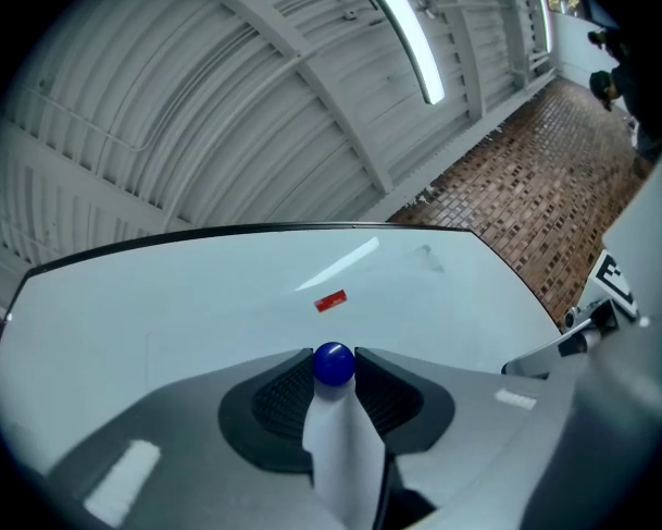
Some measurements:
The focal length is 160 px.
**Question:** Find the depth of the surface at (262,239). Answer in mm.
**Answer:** approx. 179 mm

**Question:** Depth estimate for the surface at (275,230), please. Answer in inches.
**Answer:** approx. 7.8 in

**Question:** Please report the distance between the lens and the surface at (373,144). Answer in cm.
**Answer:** approx. 114.4 cm

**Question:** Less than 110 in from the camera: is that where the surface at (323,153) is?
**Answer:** yes

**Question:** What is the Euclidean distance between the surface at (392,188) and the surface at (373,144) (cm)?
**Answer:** approx. 51.2 cm

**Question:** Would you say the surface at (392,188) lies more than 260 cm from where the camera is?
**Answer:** no

